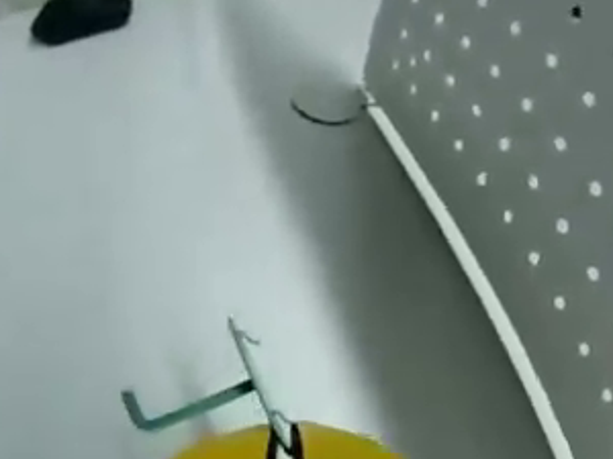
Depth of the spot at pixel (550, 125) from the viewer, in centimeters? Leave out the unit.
16.6
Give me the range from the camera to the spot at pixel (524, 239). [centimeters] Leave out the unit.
19.7
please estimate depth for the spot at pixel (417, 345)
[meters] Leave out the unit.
0.211
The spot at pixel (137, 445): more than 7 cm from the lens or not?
Yes
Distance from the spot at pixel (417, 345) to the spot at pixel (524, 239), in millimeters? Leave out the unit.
76
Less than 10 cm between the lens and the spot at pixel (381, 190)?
No
